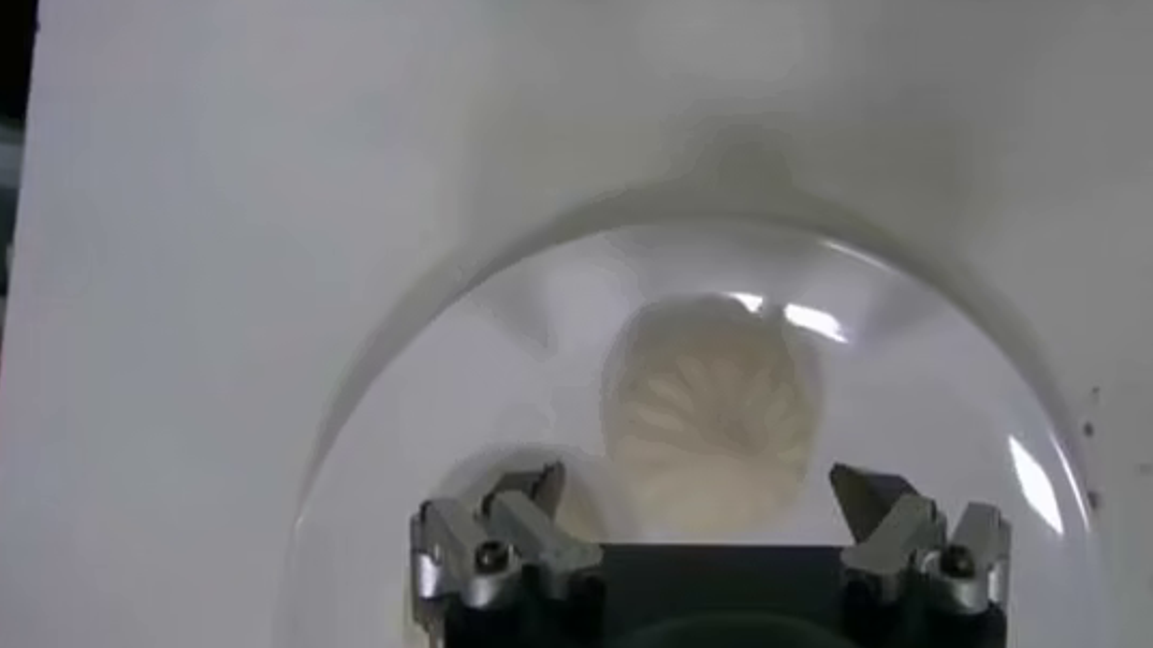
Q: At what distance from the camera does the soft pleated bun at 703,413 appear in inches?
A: 11.2
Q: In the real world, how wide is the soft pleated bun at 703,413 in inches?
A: 3.5
